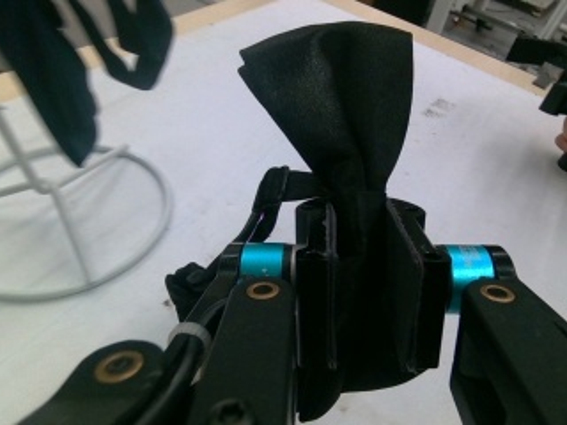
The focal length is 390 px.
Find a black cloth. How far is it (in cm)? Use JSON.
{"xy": [328, 75], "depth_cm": 8.3}
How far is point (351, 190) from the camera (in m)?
0.084
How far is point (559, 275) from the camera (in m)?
0.299
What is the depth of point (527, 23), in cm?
243.4
